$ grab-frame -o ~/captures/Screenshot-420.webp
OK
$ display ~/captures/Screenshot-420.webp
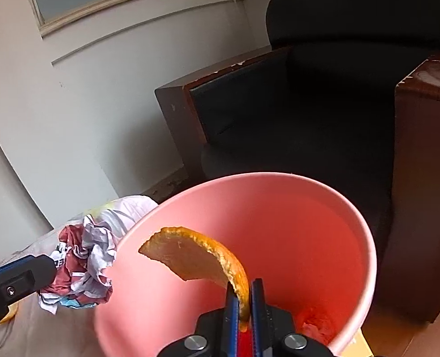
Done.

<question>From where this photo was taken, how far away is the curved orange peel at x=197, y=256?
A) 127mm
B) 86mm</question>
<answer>A) 127mm</answer>
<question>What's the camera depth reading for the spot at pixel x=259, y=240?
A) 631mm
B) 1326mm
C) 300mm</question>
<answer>C) 300mm</answer>
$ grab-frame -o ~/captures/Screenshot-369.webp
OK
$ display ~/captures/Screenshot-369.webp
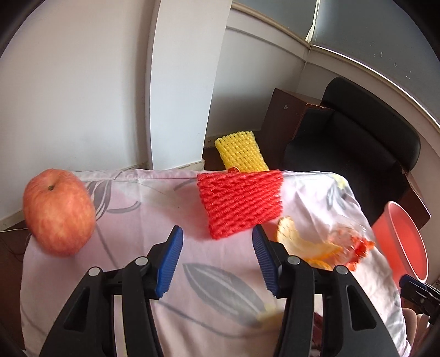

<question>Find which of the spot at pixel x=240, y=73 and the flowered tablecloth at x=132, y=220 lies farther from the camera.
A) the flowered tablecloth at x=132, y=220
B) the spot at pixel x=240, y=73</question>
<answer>B) the spot at pixel x=240, y=73</answer>
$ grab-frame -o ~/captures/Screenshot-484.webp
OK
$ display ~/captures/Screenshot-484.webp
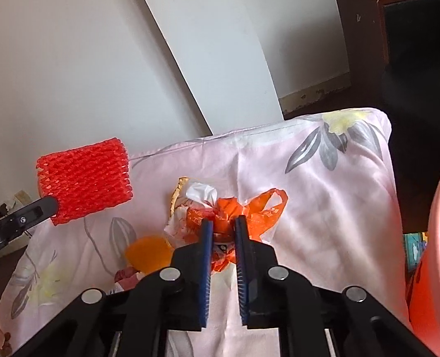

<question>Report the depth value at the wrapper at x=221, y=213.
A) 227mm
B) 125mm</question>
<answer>B) 125mm</answer>
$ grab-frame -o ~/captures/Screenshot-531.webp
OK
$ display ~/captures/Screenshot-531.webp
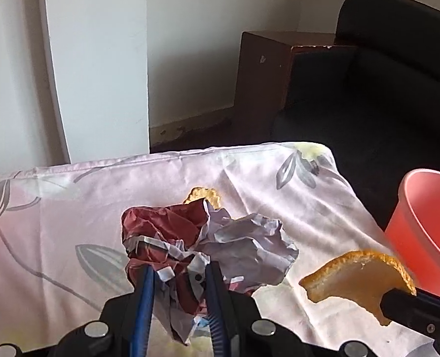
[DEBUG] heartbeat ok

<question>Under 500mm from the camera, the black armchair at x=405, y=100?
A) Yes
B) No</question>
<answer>B) No</answer>
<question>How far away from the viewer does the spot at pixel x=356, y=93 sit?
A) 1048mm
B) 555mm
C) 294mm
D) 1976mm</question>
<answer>A) 1048mm</answer>
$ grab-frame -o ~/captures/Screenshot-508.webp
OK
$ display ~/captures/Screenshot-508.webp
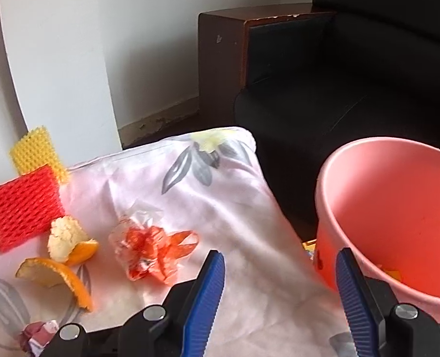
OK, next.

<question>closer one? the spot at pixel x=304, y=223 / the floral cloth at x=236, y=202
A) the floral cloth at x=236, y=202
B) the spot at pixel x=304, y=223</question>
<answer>A) the floral cloth at x=236, y=202</answer>
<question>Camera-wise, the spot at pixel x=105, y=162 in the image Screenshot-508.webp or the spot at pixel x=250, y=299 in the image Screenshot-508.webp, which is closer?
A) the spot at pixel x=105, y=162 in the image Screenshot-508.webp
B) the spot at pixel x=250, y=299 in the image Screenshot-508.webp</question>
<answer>B) the spot at pixel x=250, y=299 in the image Screenshot-508.webp</answer>
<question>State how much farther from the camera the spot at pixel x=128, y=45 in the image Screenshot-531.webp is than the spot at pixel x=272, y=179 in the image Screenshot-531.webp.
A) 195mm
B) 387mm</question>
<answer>B) 387mm</answer>
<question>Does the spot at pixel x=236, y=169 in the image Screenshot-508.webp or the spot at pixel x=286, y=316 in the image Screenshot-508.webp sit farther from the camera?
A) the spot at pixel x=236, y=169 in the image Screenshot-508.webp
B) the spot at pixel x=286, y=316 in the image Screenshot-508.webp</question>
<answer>A) the spot at pixel x=236, y=169 in the image Screenshot-508.webp</answer>
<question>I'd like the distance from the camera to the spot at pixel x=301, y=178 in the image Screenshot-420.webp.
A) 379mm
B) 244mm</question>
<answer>B) 244mm</answer>
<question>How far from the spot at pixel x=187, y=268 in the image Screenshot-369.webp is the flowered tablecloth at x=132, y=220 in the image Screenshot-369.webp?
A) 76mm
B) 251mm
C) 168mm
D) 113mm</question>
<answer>A) 76mm</answer>
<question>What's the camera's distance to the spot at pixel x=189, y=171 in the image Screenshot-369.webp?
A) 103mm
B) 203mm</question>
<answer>B) 203mm</answer>
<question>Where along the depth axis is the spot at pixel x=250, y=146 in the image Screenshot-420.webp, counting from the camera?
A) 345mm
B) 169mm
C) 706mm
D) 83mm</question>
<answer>C) 706mm</answer>
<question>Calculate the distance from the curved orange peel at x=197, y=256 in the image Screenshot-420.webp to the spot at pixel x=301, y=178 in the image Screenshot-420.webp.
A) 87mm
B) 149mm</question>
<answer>B) 149mm</answer>
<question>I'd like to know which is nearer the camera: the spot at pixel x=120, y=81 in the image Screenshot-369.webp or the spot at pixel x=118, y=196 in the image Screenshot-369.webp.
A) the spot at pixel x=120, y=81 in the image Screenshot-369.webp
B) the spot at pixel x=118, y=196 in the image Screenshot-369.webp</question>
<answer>B) the spot at pixel x=118, y=196 in the image Screenshot-369.webp</answer>
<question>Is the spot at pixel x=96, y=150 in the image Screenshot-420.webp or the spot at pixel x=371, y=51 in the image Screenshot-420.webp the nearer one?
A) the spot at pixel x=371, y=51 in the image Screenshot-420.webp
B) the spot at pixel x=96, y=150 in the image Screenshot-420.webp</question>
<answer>A) the spot at pixel x=371, y=51 in the image Screenshot-420.webp</answer>
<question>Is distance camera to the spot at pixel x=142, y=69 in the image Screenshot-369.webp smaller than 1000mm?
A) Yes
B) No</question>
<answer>A) Yes</answer>
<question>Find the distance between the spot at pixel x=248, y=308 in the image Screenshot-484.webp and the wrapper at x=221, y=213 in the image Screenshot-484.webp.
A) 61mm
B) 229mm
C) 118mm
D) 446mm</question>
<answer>A) 61mm</answer>
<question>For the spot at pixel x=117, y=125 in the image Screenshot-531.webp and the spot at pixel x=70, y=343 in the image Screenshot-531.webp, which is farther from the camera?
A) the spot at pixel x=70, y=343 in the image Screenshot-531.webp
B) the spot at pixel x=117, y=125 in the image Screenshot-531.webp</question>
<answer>B) the spot at pixel x=117, y=125 in the image Screenshot-531.webp</answer>
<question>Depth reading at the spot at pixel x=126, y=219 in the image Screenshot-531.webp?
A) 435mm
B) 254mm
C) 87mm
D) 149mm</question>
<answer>D) 149mm</answer>
